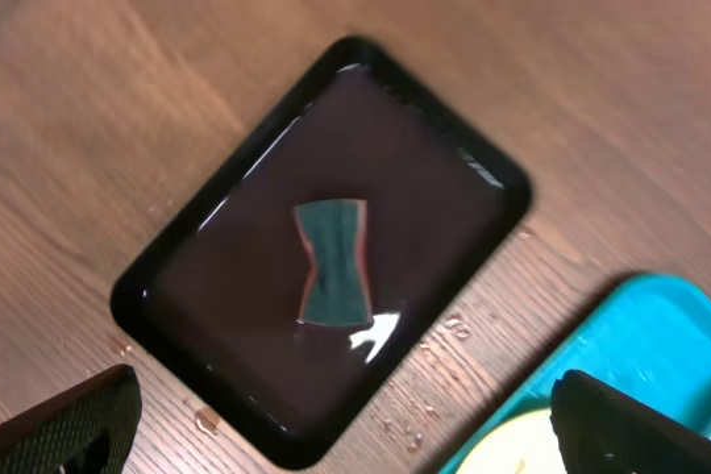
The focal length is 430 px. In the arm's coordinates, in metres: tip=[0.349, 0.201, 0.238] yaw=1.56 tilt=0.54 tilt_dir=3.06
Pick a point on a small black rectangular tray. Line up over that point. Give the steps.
Small black rectangular tray: pixel (186, 348)
Spot straight below the gripper: (331, 307)
Error right in the image ≈ -0.110 m
Error up in the image ≈ -0.032 m
Image right, in the arm's axes = (cos(yaw), sin(yaw)) = (cos(1.56), sin(1.56)) = (0.011, 1.000)
Image up, in the arm's axes = (-sin(yaw), cos(yaw)) = (-1.000, 0.011)
Move = error right × image right + error up × image up = -0.110 × (0.011, 1.000) + (-0.032) × (-1.000, 0.011) = (0.031, -0.110) m
Target = tip + move = (0.349, 0.201) + (0.031, -0.110) = (0.380, 0.091) m
Length of the move = √(0.031² + (-0.110)²) = 0.114 m
Lined up already (within 0.02 m)? 0.114 ≥ 0.02, so no
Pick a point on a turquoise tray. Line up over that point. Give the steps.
Turquoise tray: pixel (657, 342)
Spot straight below the gripper: (331, 307)
Error right in the image ≈ 0.260 m
Error up in the image ≈ -0.027 m
Image right, in the arm's axes = (cos(yaw), sin(yaw)) = (cos(1.56), sin(1.56)) = (0.011, 1.000)
Image up, in the arm's axes = (-sin(yaw), cos(yaw)) = (-1.000, 0.011)
Move = error right × image right + error up × image up = 0.260 × (0.011, 1.000) + (-0.027) × (-1.000, 0.011) = (0.030, 0.260) m
Target = tip + move = (0.349, 0.201) + (0.030, 0.260) = (0.379, 0.461) m
Length of the move = √(0.030² + 0.260²) = 0.262 m
Lined up already (within 0.02 m)? 0.262 ≥ 0.02, so no
